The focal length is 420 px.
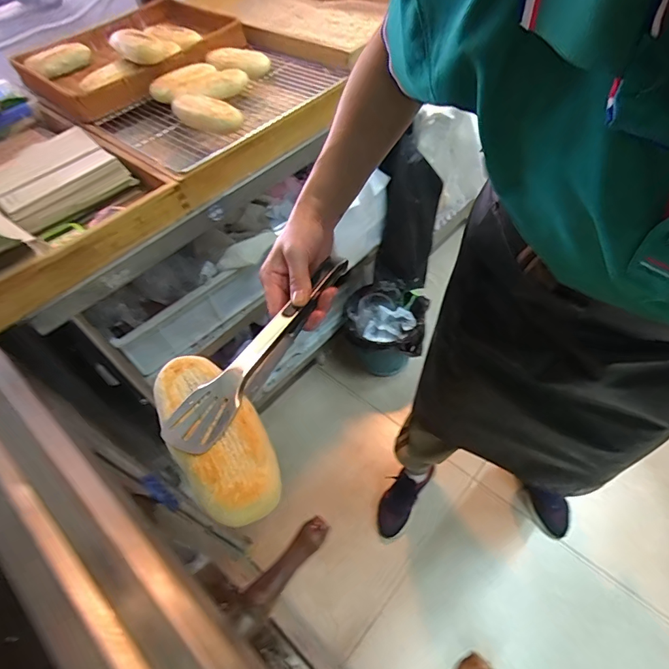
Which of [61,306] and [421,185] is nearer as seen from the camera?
[61,306]

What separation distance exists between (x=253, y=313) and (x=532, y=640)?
103.8 cm

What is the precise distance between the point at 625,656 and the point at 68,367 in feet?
4.555

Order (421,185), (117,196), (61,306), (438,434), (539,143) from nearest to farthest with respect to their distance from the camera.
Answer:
1. (539,143)
2. (61,306)
3. (117,196)
4. (438,434)
5. (421,185)

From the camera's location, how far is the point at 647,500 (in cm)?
108.4

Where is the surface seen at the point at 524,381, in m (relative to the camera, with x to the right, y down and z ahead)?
(0.301, 0.076, 0.652)

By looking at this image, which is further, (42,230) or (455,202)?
(455,202)

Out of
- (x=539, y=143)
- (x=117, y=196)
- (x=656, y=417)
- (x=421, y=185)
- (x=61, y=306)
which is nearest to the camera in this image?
(x=539, y=143)

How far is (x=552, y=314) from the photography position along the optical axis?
490 mm

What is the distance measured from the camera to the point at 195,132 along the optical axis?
0.823 meters

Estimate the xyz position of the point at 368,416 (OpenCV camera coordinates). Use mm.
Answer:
(113, 269, 1349)

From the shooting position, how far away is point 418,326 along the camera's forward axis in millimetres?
1254

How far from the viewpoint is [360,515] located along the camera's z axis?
3.840 ft

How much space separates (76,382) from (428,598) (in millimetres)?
960

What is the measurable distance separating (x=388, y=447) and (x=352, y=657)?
20.92 inches

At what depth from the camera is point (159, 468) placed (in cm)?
109.6

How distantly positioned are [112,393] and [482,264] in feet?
2.553

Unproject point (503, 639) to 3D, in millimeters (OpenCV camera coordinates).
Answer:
(412, 742, 985)

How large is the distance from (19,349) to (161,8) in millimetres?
945

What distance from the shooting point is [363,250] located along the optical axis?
1.100 metres

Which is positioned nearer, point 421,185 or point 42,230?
point 42,230

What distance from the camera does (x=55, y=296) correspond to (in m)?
0.614

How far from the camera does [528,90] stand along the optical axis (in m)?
0.221
